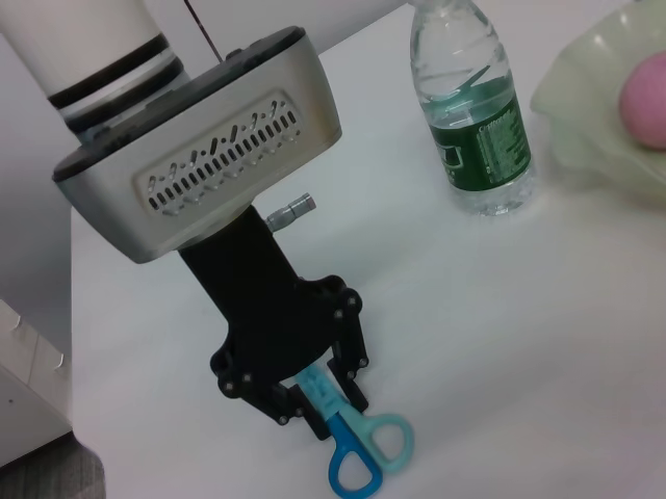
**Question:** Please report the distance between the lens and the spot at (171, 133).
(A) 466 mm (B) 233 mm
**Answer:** B

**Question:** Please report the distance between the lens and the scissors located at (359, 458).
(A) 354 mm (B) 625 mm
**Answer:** A

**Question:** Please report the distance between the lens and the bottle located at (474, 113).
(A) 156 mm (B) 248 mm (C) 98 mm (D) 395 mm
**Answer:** D

